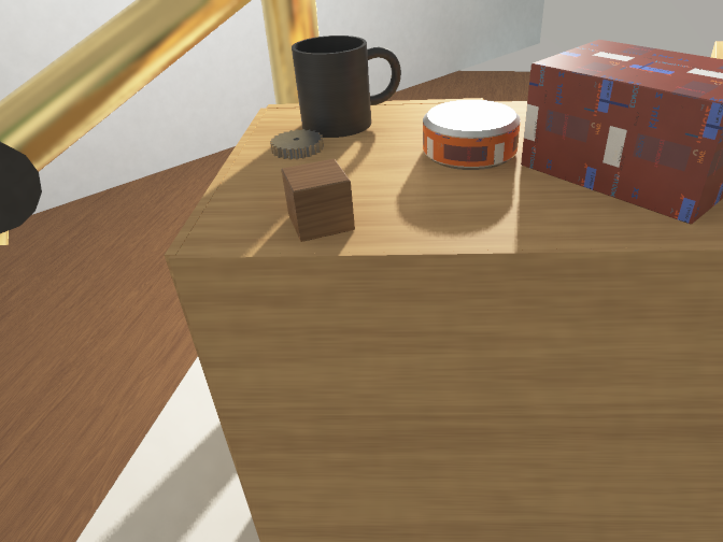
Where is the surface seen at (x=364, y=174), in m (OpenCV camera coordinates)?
(0.003, -0.083, 0.475)

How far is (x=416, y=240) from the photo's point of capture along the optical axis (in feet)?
1.261

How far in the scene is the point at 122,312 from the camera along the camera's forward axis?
2307 mm

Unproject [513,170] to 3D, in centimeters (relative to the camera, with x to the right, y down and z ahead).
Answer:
(12.9, -8.5, 46.3)

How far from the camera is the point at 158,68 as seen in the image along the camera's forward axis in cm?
66.6

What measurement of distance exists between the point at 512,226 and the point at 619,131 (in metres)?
0.103

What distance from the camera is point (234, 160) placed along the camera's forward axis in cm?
51.6

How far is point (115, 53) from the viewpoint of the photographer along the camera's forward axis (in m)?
0.627

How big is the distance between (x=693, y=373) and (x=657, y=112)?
201 millimetres

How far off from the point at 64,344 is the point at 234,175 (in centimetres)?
199.9

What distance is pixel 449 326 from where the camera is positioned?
0.404m

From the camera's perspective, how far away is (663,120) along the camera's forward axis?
361 mm

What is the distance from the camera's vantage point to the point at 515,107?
588 mm

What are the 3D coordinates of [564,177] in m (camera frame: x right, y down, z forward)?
(0.165, -0.076, 0.441)

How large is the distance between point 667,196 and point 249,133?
0.390m

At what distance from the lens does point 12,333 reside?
7.366 feet

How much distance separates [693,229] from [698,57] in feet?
0.465
